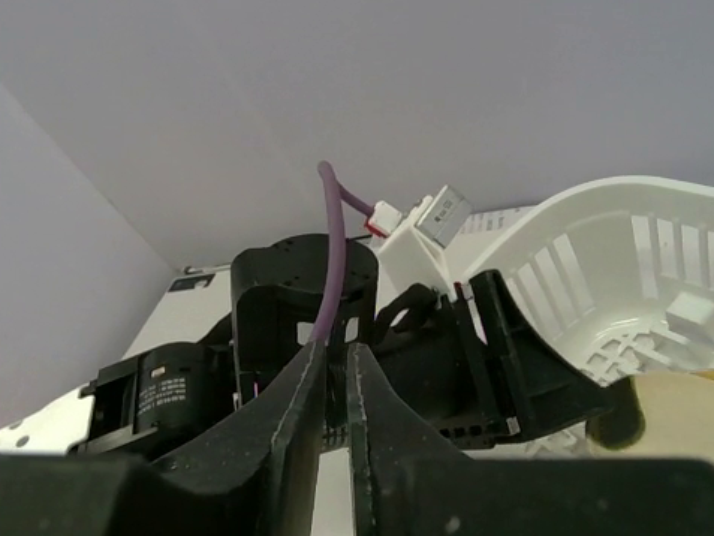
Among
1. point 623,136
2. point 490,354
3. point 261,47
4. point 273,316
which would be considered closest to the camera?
point 273,316

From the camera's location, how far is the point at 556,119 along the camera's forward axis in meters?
0.698

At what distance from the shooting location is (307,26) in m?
0.710

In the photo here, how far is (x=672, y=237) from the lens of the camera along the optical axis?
48.7 centimetres

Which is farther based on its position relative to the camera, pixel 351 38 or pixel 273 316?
pixel 351 38

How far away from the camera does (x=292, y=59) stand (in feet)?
2.455

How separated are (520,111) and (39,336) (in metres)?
0.794

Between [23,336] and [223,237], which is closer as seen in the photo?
[23,336]

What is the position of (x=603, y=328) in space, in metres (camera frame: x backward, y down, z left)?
(-0.576, 0.060, -0.245)

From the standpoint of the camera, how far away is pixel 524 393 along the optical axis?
0.320 m

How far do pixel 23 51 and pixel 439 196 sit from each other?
2.604ft

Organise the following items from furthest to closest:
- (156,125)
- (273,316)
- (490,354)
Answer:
(156,125) → (490,354) → (273,316)

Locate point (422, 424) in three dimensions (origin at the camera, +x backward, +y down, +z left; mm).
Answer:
(-90, 24, -10)

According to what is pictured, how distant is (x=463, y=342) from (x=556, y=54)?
1.454ft

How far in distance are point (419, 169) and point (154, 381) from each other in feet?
1.914

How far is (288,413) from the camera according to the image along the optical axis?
0.343 feet

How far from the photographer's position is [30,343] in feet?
3.010

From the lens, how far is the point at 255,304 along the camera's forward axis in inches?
10.35

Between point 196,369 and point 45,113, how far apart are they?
0.822 meters

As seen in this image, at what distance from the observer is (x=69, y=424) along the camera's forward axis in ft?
0.964

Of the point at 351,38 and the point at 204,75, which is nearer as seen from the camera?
the point at 351,38

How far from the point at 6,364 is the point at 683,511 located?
3.357 feet

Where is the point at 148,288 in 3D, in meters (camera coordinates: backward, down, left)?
(-1.116, 0.039, 0.396)
